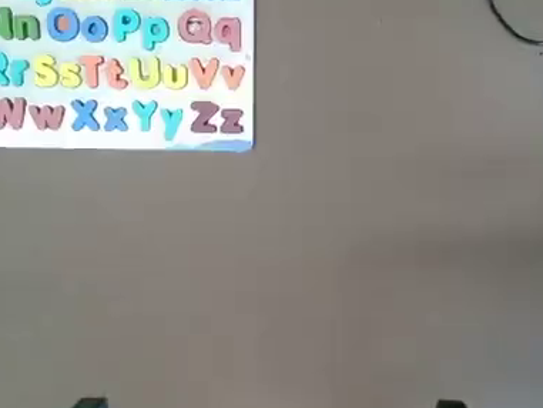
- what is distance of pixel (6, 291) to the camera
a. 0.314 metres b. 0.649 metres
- b.
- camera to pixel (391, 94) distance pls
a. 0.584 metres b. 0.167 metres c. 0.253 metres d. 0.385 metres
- a.
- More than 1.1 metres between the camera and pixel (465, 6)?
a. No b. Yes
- a.
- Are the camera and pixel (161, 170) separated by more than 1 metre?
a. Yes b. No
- b.
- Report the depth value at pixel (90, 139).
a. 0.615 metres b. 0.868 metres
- a.
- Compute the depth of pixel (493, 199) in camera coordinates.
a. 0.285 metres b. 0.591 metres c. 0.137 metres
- b.
